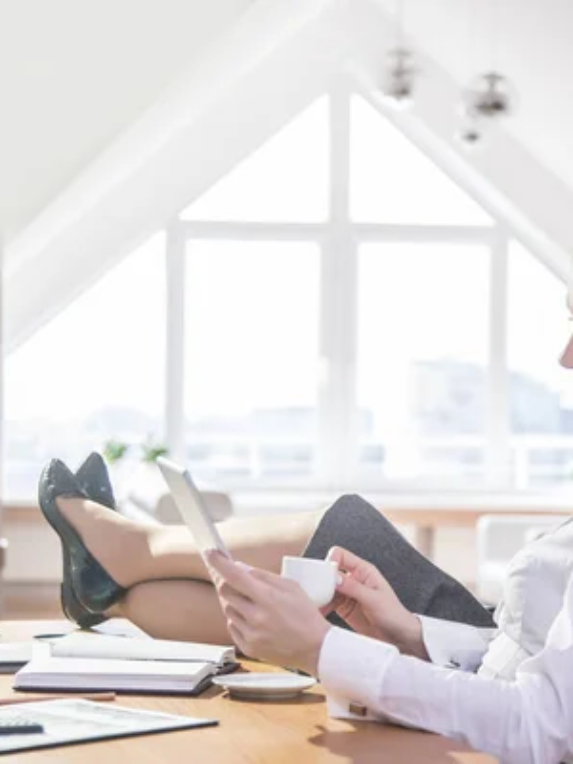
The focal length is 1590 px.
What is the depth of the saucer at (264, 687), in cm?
183.5
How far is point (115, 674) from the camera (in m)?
1.848
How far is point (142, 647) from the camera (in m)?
2.025
